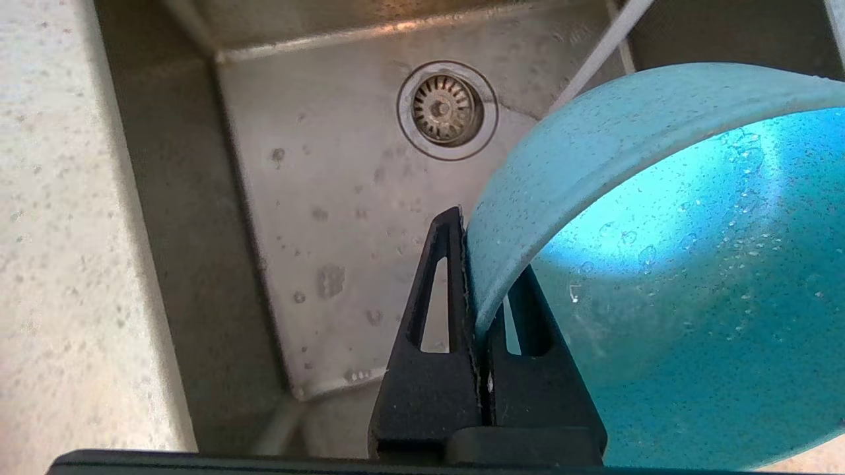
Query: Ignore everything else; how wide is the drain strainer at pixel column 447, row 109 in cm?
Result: About 11.7 centimetres.
